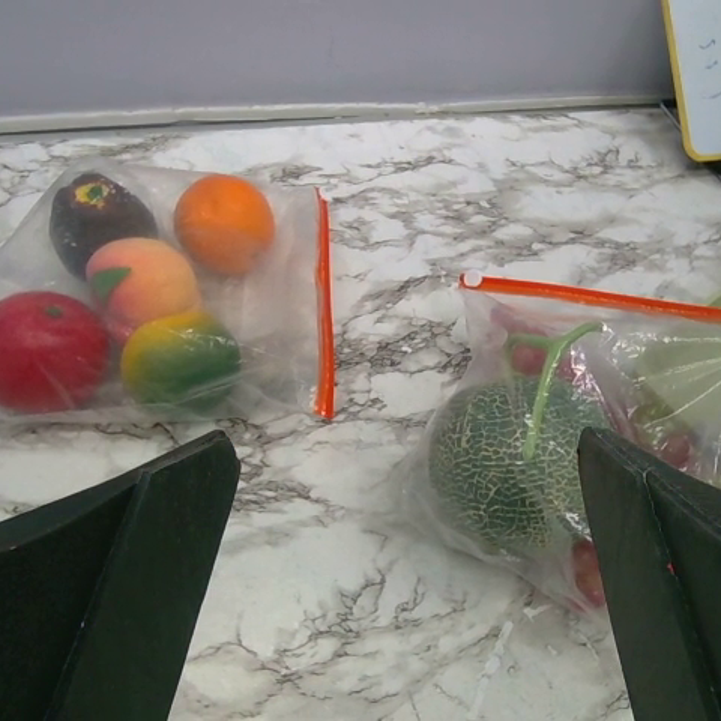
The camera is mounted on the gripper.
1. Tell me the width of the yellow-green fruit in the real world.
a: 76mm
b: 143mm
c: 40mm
a
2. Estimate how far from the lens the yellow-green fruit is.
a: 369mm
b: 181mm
a
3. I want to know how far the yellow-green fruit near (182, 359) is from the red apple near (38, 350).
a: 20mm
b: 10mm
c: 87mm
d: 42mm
c
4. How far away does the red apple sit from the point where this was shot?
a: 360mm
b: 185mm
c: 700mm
a
